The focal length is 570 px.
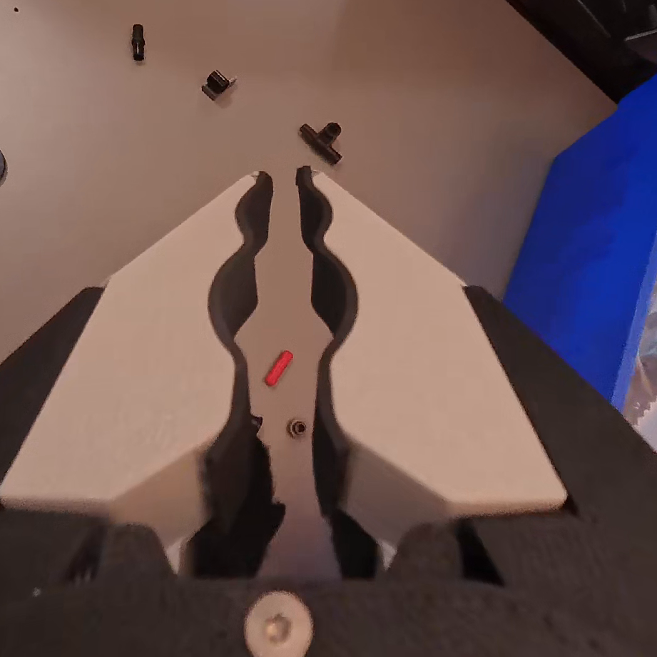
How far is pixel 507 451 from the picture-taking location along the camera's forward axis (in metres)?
0.075

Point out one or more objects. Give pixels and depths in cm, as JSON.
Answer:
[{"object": "blue bin", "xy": [586, 251], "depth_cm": 22.4}]

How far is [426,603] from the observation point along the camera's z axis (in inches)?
2.25

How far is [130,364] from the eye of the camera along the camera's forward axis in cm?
8.0

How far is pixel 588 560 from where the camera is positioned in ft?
0.215

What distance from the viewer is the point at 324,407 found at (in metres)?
0.079

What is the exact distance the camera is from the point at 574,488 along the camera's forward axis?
72 millimetres

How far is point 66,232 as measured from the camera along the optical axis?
0.222 m

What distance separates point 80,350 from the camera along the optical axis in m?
0.081
